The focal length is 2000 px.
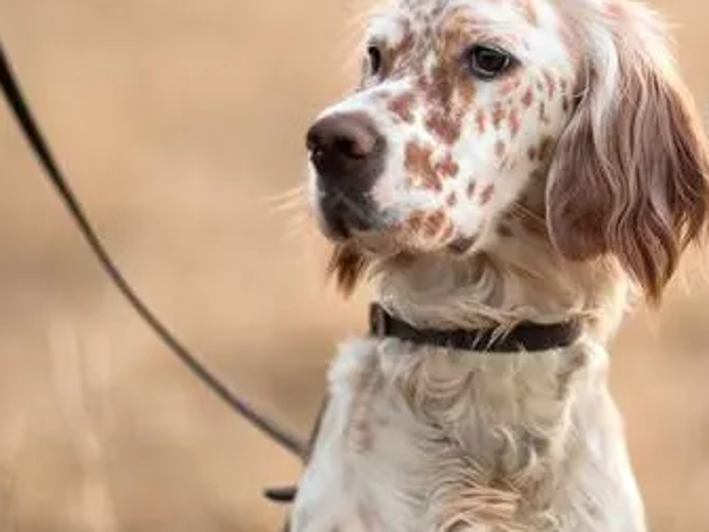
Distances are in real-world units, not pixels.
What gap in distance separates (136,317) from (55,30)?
253 inches

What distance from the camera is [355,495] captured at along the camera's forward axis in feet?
8.50

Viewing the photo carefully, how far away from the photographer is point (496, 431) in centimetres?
260

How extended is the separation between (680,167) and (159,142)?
6.77 metres

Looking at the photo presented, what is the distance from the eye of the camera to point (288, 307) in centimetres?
646

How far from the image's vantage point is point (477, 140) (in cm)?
263

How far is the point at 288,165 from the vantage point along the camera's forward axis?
892cm

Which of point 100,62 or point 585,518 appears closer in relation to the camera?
point 585,518

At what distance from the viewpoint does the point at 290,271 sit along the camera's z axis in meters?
6.99

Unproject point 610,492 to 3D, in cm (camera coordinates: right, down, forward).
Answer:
(33, 30, 260)

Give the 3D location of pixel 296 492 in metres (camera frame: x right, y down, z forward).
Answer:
(-0.08, 0.31, 2.76)

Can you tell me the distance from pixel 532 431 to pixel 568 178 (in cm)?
35

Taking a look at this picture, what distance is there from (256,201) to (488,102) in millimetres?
5464

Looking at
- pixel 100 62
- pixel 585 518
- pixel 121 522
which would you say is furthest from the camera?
pixel 100 62

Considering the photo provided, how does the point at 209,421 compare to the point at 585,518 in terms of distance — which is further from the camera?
the point at 209,421

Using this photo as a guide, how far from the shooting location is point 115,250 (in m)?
7.33

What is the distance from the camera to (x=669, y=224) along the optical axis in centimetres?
272

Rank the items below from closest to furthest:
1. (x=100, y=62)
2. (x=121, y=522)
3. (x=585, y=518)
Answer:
(x=585, y=518) → (x=121, y=522) → (x=100, y=62)

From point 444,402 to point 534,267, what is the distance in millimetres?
227

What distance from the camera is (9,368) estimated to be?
5.82 m

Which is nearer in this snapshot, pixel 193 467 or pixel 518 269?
pixel 518 269

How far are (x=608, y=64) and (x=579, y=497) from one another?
1.96 ft

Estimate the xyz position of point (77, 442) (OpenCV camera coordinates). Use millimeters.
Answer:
(-642, 408, 4744)
